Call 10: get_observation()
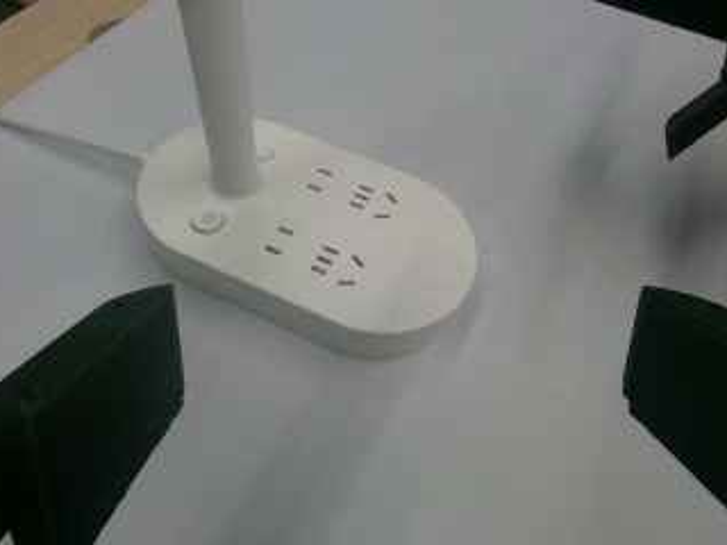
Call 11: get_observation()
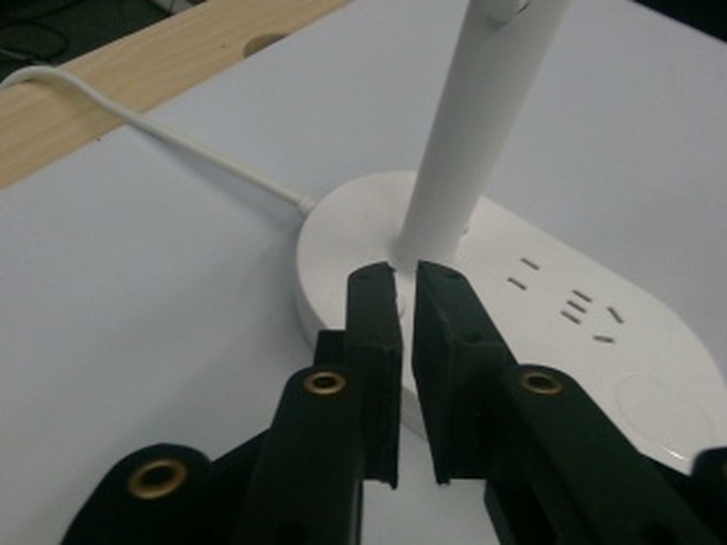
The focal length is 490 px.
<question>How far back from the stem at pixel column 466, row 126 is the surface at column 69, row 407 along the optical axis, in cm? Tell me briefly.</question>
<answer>4.9 cm.</answer>
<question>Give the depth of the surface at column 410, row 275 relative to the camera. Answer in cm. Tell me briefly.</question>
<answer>About 19.4 cm from the camera.</answer>
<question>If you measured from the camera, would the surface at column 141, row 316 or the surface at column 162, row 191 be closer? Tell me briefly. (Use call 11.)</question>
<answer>the surface at column 141, row 316</answer>
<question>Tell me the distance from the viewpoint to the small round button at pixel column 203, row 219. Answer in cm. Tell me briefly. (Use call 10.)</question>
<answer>Close to 23.8 cm.</answer>
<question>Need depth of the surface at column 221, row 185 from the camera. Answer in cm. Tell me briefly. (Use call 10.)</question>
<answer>Estimated at 24.3 cm.</answer>
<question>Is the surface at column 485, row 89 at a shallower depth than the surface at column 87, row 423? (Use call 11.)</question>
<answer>yes</answer>
